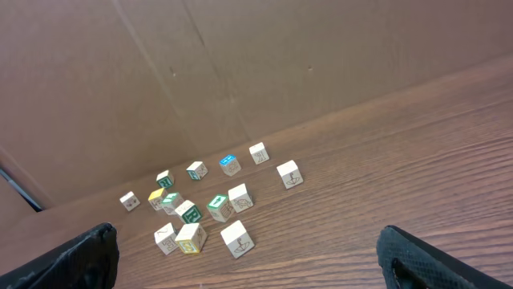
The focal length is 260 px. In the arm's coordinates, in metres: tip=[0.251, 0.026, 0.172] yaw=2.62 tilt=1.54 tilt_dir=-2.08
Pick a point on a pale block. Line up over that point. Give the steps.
Pale block: at (239, 243)
Going straight down, the gripper lands: below the image
Offset right in the image ≈ -0.094 m
Offset up in the image ≈ 0.170 m
Image right, in the arm's axes = (cos(yaw), sin(yaw)) = (cos(2.62), sin(2.62)) = (-0.867, 0.498)
Image up, in the arm's axes = (-sin(yaw), cos(yaw)) = (-0.498, -0.867)
Move = offset right * image right + offset up * image up = -0.094 * (-0.867, 0.498) + 0.170 * (-0.498, -0.867) = (-0.003, -0.194) m
Target = tip + move = (0.251, 0.026) + (-0.003, -0.194) = (0.248, -0.168) m
Distance to move = sqrt((-0.003)^2 + (-0.194)^2) = 0.194 m
Already lined up (within 0.02 m)? 0.194 >= 0.02, so no
